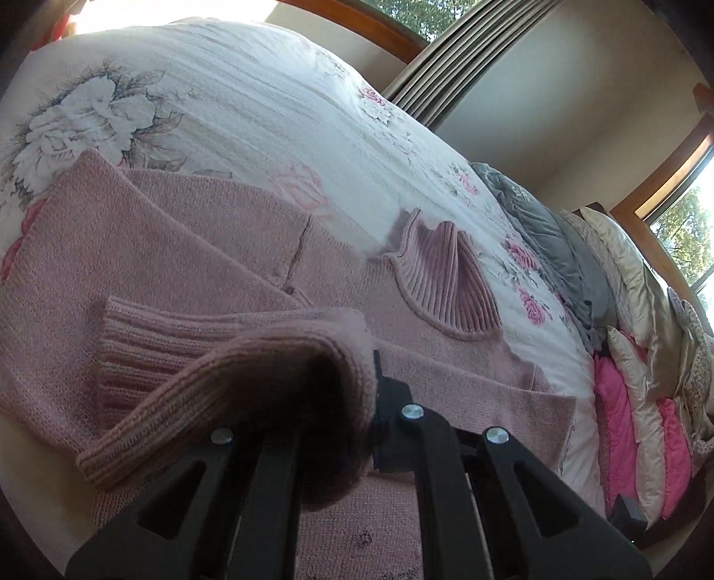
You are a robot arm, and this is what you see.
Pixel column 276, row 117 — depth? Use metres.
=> Approx. 0.241 metres
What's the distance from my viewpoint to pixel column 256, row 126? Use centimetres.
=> Approx. 21.2 centimetres
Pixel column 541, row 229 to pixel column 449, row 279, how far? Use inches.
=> Approx. 30.2 inches
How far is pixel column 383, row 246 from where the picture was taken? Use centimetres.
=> Approx. 26.4 centimetres
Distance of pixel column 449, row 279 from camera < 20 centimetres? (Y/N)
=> N
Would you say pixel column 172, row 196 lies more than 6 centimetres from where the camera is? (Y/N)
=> Y
